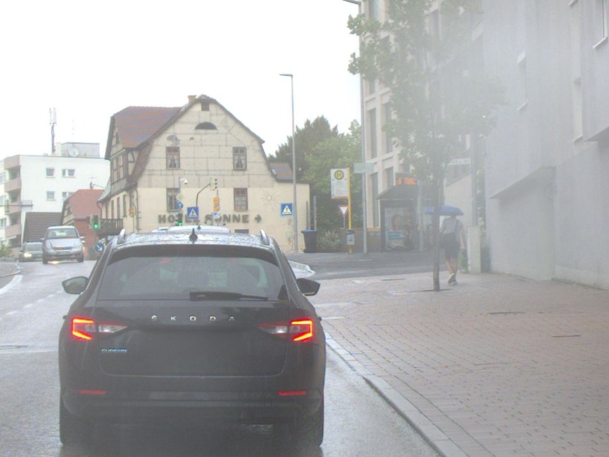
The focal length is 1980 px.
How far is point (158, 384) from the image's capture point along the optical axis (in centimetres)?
1212

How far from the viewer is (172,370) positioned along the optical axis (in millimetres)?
12131

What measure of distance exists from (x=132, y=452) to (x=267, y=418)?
85 centimetres

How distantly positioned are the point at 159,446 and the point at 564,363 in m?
9.61

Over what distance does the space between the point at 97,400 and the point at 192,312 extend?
2.60ft

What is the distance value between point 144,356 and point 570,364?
9.56m

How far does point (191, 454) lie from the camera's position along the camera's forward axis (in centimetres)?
1210

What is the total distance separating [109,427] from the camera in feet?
39.7

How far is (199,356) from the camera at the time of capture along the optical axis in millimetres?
12127

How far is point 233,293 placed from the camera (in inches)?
480

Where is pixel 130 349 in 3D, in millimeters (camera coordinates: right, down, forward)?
(-1068, 737, 12132)

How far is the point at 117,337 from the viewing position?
12.2m

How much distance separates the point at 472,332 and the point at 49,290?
1621 cm

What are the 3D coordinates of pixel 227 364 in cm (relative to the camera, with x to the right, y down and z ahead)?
(-47, 83, 1214)

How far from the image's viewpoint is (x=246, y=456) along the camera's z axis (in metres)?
12.2

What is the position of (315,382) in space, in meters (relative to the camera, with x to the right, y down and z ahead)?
(0.07, 0.94, 12.21)

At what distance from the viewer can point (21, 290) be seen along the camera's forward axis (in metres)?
12.1

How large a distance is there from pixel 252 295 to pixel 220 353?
41cm
